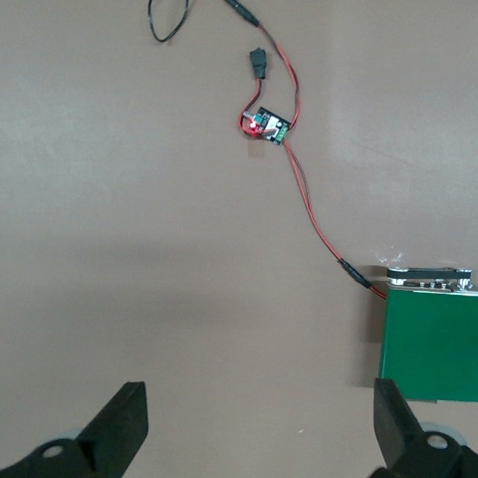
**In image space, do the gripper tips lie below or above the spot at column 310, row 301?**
below

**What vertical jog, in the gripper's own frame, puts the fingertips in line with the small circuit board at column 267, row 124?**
up: 19.4 cm

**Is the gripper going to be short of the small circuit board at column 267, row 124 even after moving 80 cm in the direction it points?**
no

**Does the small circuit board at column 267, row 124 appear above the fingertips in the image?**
yes

